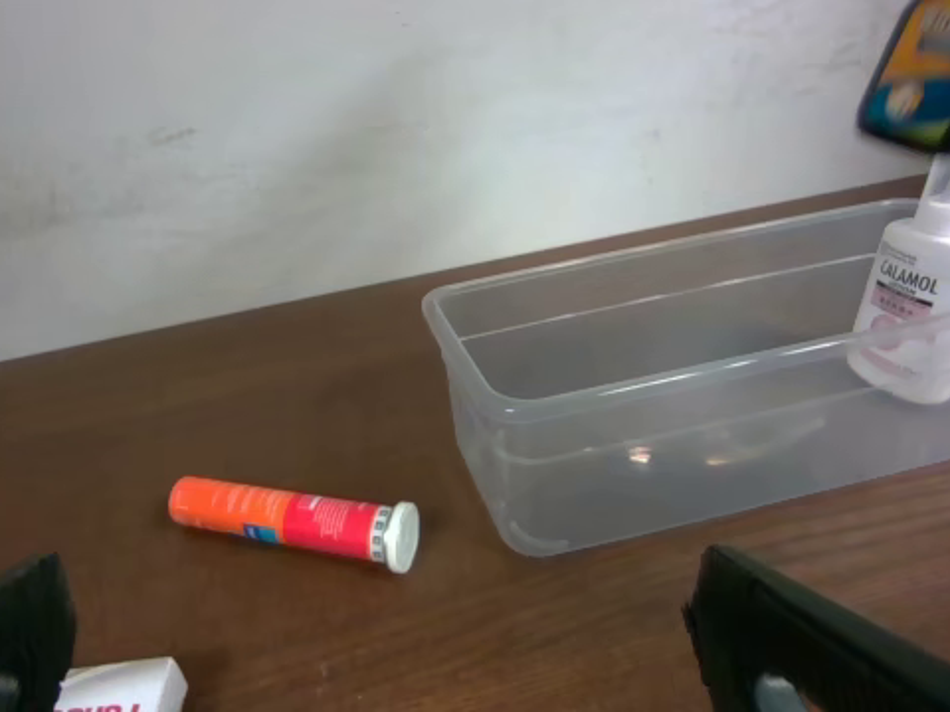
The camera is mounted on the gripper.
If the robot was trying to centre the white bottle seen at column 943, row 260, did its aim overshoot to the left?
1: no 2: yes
2
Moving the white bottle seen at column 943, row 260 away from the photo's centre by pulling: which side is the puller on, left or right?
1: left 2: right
2
